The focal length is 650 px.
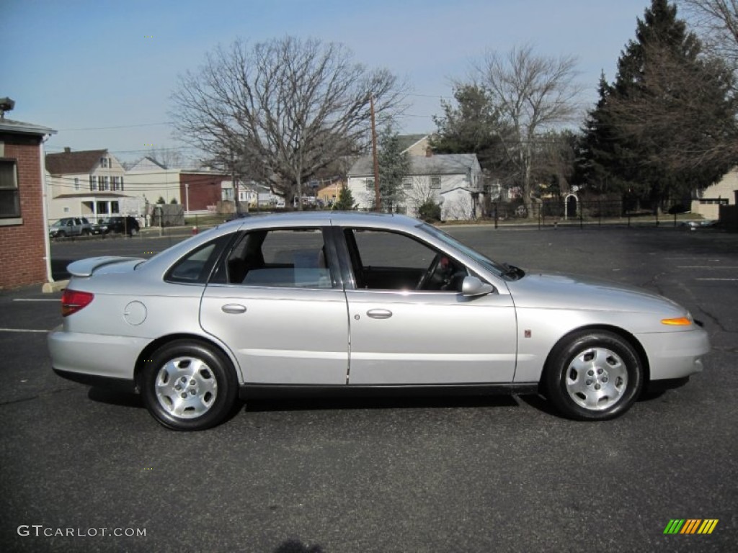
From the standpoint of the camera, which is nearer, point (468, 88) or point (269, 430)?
point (269, 430)

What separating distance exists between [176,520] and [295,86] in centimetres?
4854

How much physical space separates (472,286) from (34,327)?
22.9 ft

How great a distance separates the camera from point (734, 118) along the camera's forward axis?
74.8 feet

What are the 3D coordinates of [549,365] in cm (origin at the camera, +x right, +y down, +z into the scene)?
(127, 62, 455)

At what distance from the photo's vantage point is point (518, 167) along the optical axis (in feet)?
188

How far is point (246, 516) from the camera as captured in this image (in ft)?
11.2

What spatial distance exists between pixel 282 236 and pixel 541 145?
2099 inches

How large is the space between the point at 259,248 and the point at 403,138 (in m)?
74.3

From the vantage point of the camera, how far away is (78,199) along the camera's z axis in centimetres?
6619

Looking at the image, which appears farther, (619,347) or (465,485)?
(619,347)

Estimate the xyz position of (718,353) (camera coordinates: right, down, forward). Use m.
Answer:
(3.54, 0.78, 6.57)

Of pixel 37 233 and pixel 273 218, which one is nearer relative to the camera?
pixel 273 218

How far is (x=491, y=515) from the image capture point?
335 centimetres

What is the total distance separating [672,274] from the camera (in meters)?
13.5

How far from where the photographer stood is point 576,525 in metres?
3.24

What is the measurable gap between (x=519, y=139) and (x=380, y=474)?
178ft

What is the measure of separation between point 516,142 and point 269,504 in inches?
2200

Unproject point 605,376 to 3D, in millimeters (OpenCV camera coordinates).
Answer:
(1666, 710, 4582)

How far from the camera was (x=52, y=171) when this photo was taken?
7031 cm

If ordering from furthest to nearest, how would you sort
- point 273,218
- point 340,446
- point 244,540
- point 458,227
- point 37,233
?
point 458,227, point 37,233, point 273,218, point 340,446, point 244,540

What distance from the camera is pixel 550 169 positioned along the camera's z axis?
183 feet

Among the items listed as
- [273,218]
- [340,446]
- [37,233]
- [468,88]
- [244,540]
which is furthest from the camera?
[468,88]
